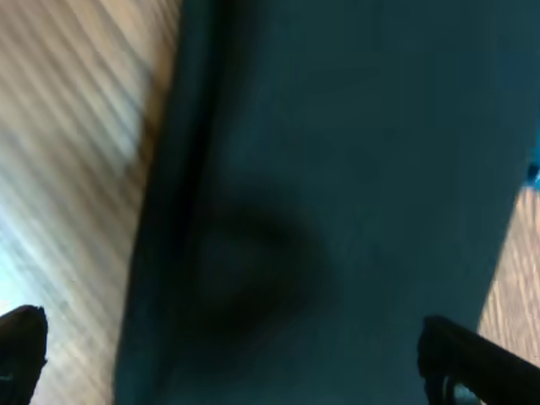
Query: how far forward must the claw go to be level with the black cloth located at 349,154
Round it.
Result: Only counting the approach direction, the black cloth located at 349,154 is forward of the fingertip plane by 5 cm.
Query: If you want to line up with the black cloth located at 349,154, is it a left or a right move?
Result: The side of the gripper that the black cloth located at 349,154 is on is the right.
